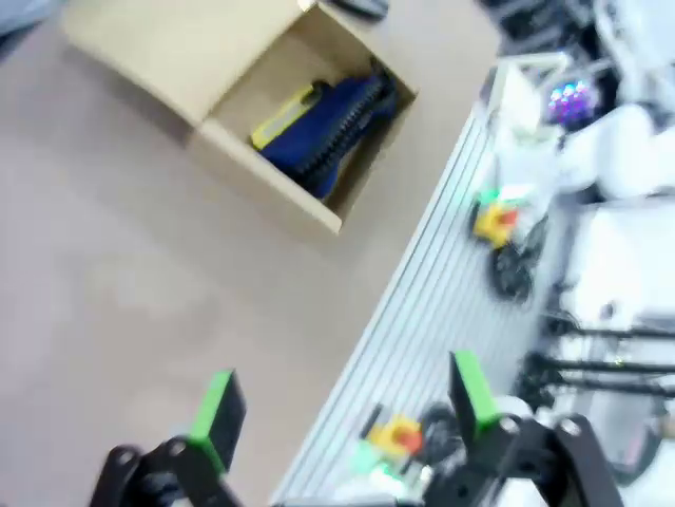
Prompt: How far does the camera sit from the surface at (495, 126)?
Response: About 901 mm.

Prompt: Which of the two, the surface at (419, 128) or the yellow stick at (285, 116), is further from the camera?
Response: The surface at (419, 128), by depth.

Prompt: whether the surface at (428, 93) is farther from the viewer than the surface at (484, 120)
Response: nope

